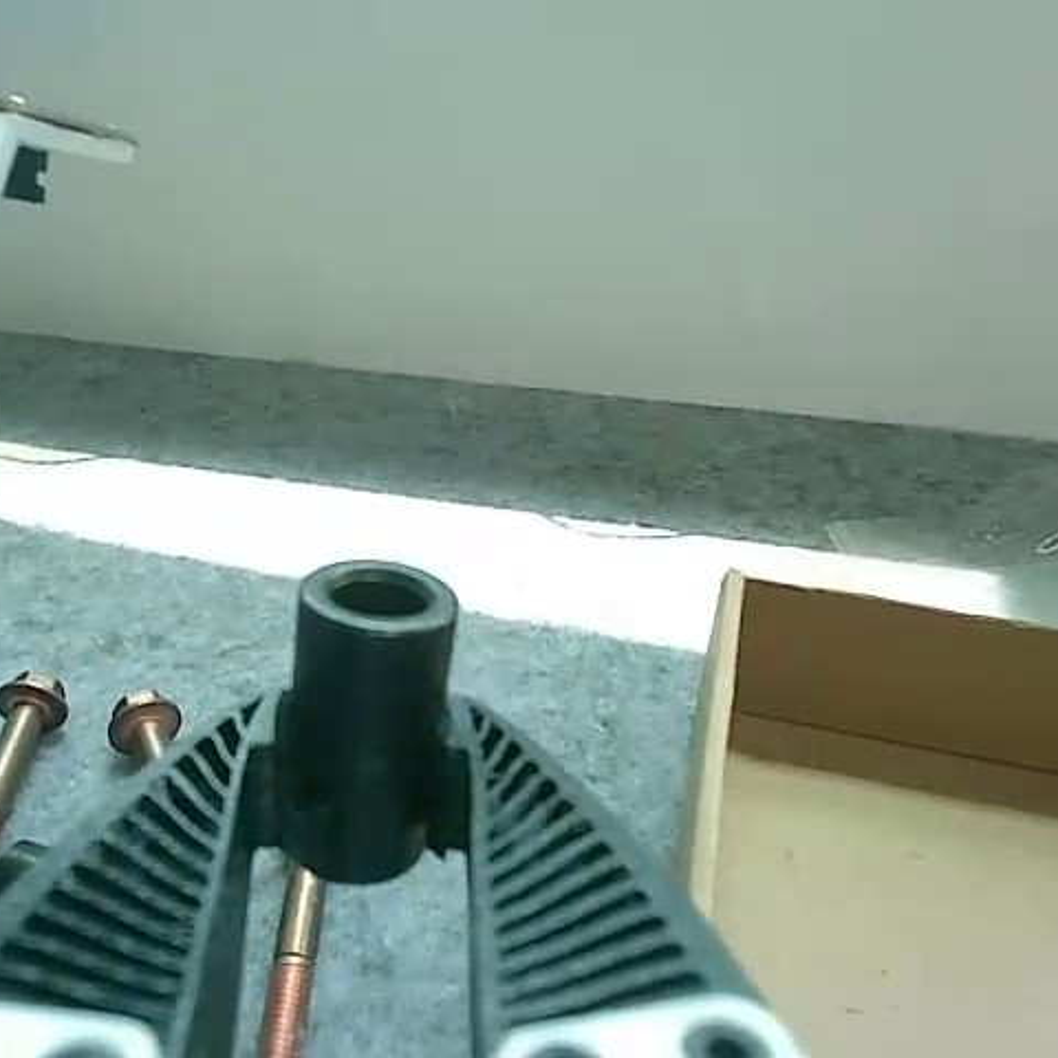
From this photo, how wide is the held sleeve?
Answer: around 1.9 cm
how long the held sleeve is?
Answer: around 3.9 cm
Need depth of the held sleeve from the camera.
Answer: around 10.9 cm
